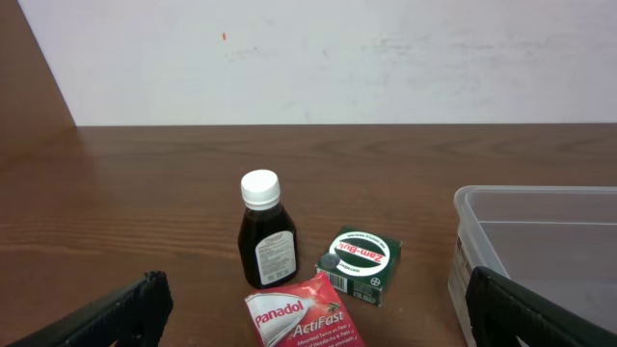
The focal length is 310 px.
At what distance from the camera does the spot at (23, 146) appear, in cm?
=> 56cm
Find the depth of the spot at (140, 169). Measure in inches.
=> 19in
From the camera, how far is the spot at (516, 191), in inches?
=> 10in
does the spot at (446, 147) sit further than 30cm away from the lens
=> Yes
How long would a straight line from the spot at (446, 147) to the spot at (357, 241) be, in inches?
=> 12in
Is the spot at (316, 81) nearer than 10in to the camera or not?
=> No
